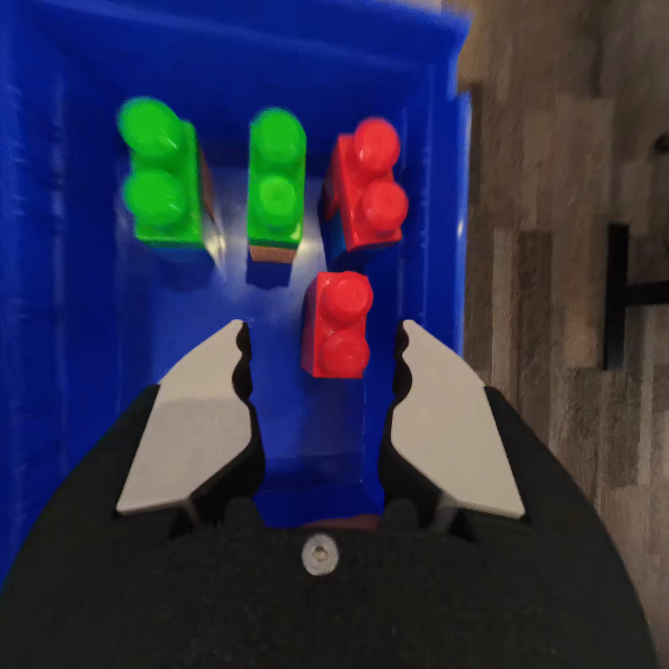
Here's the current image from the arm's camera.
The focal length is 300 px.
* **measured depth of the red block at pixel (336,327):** 18cm
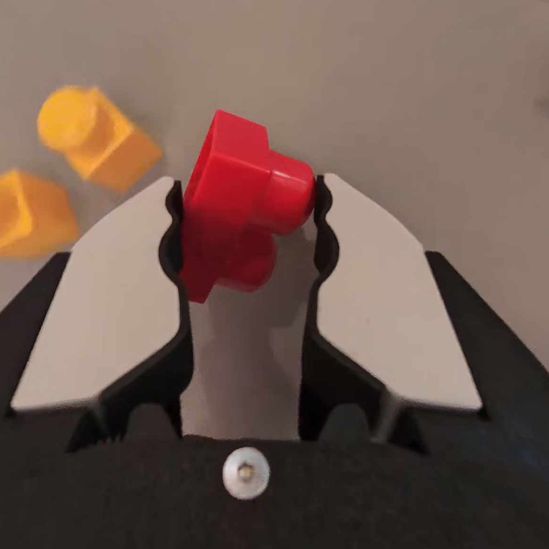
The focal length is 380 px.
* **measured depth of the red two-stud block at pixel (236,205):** 11cm
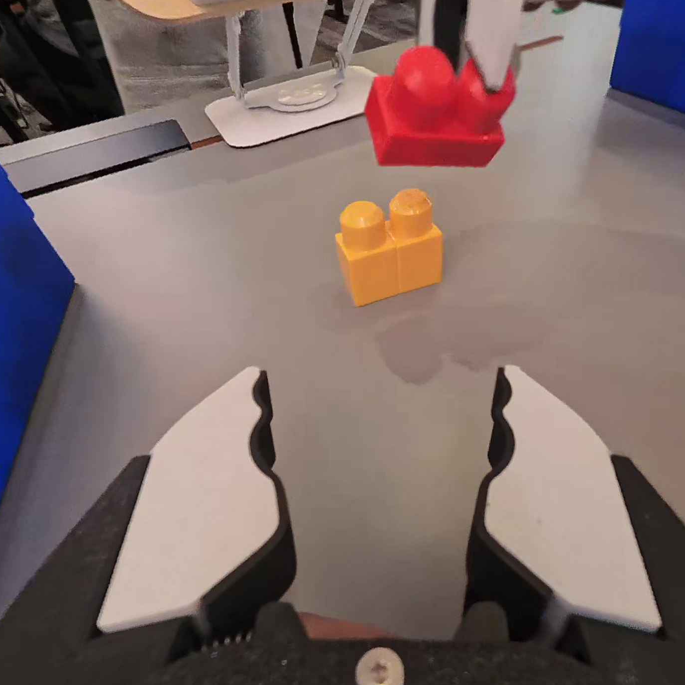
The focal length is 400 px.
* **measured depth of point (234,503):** 8cm
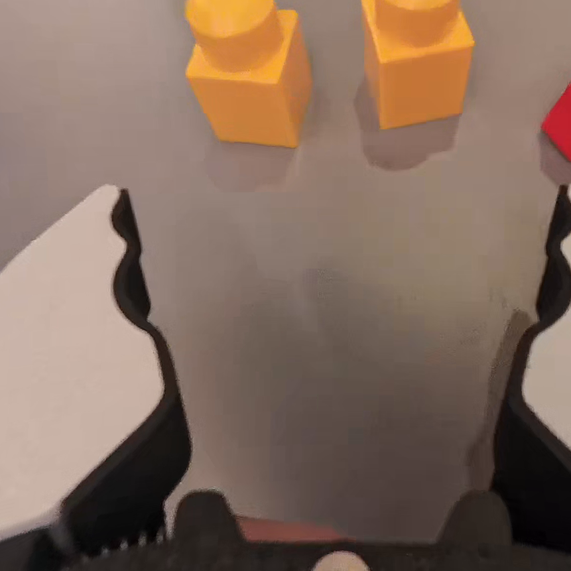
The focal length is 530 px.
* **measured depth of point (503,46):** 19cm
